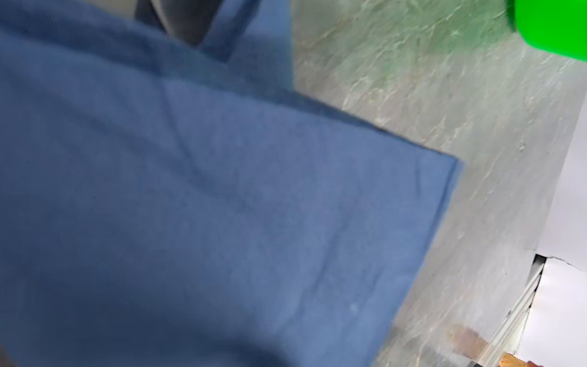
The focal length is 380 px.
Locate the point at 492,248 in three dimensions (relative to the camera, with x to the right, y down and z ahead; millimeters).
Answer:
(161, 50, 321)

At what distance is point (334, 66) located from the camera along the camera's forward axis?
0.12m

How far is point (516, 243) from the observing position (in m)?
0.38

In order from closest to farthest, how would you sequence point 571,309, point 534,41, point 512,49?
point 534,41
point 512,49
point 571,309

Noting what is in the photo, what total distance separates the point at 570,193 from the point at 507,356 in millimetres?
213

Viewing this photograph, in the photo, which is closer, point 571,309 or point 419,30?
point 419,30

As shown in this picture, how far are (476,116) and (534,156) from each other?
0.518 ft

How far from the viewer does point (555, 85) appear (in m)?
0.32

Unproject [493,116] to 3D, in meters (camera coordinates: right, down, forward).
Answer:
(0.114, -0.035, 0.231)

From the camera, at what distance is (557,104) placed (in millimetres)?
336

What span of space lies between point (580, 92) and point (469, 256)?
22.7cm

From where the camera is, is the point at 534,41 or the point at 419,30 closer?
the point at 419,30

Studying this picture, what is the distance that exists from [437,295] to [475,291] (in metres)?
0.09

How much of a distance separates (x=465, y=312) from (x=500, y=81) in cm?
18.4

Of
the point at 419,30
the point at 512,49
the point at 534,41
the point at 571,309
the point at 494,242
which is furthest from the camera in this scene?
the point at 571,309

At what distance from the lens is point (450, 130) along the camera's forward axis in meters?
0.19

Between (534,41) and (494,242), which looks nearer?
(534,41)

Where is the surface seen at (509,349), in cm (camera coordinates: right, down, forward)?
(30.3, 22.0, 55.1)

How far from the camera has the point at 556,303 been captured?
592mm

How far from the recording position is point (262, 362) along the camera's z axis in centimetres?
9.9

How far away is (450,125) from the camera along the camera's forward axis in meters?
0.19

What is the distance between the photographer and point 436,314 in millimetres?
262
